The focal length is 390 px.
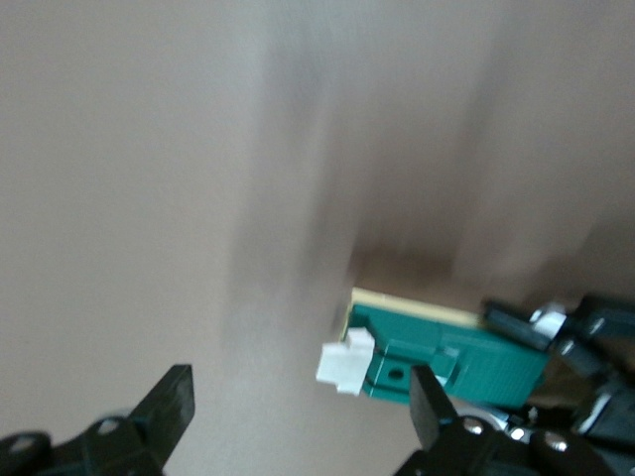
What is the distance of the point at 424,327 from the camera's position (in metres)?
0.223

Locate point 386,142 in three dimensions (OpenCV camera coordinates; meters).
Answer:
(0.037, -0.054, 0.211)

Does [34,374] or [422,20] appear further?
[34,374]

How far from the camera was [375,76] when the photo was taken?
20.0cm

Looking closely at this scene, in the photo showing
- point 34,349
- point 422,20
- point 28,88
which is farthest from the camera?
point 34,349

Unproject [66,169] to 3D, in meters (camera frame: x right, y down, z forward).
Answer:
(-0.152, -0.042, 0.228)

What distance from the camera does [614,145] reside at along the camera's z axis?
0.205 metres

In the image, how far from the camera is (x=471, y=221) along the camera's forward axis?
0.736 ft

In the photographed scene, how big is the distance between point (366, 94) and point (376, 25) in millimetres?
33

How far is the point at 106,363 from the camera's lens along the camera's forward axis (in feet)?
0.911

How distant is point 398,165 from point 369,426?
194 millimetres

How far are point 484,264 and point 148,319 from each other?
0.223 meters

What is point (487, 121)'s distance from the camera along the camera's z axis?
20.5cm

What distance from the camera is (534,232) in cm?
22.5

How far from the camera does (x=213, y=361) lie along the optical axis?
0.271m

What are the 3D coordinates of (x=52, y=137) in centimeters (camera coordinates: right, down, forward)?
(-15.6, -6.0, 22.2)

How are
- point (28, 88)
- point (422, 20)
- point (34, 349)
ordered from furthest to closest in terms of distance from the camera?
point (34, 349), point (28, 88), point (422, 20)

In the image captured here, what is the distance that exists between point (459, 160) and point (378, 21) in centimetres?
8.4

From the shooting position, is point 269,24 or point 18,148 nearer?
point 269,24

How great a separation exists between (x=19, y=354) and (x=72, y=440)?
232 mm

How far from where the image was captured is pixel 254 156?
21.8cm

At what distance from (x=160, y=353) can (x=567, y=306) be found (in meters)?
0.274

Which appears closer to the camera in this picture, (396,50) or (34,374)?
(396,50)
